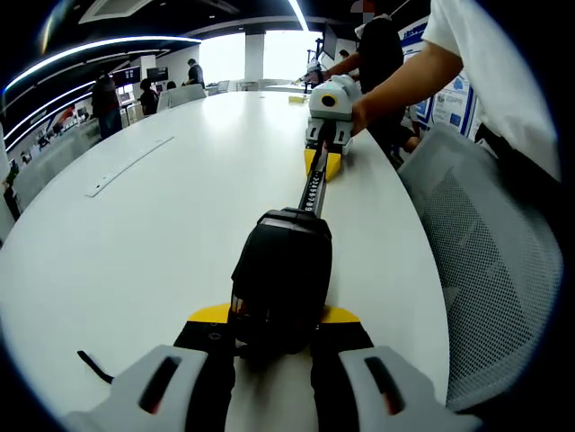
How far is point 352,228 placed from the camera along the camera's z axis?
0.703 feet

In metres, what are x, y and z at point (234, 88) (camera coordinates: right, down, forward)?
(-1.331, -3.663, 4.306)

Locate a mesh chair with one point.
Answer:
(484, 252)

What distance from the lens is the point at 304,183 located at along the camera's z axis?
27.9 centimetres

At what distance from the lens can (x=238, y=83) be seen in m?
4.190

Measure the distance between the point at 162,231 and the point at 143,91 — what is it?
3.437m

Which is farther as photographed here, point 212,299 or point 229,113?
point 229,113

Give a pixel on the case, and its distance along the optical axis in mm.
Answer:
[280,277], 76 mm

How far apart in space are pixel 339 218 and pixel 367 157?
25.1cm

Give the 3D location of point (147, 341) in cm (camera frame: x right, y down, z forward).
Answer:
(-10.9, 10.0, 10.1)

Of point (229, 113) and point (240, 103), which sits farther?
point (240, 103)

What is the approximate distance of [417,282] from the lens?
0.518ft

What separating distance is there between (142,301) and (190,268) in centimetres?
6.0

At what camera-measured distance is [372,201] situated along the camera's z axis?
0.258 metres

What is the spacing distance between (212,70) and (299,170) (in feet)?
19.871

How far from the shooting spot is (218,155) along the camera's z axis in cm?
34.2

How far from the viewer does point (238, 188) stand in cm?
25.8

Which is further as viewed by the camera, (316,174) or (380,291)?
(316,174)

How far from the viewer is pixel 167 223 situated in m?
0.200
